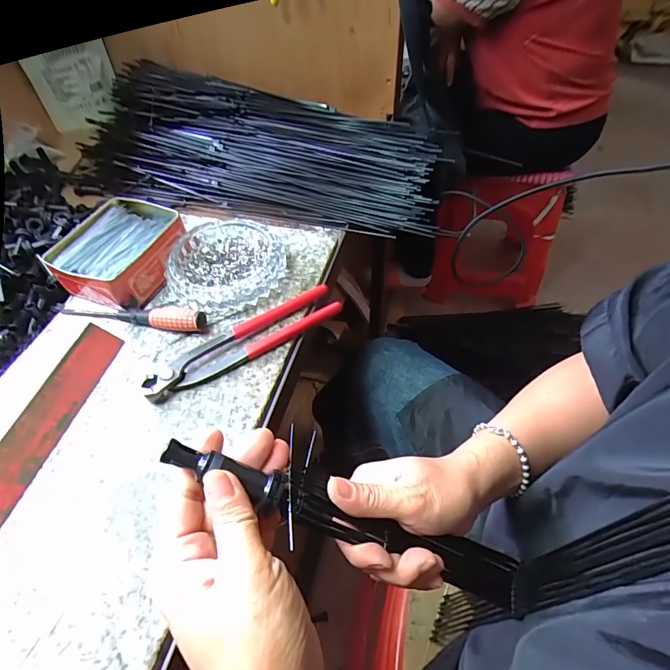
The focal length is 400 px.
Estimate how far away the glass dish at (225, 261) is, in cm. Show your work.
Edges: (166, 267), (287, 267)
Actual size ≈ 13.1 cm
Size in the image = 287 - 166 = 121 px
Distance from the camera = focal length · actual size / size in the image = 400 · 13.1 / 121 = 43.3 cm
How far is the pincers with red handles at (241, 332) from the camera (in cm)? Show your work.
Edges: (143, 391), (327, 291)
Actual size ≈ 20.2 cm
Size in the image = √((327 - 143)² + (391 - 291)²) = 209 px
Distance from the camera = focal length · actual size / size in the image = 400 · 20.2 / 209 = 38.7 cm
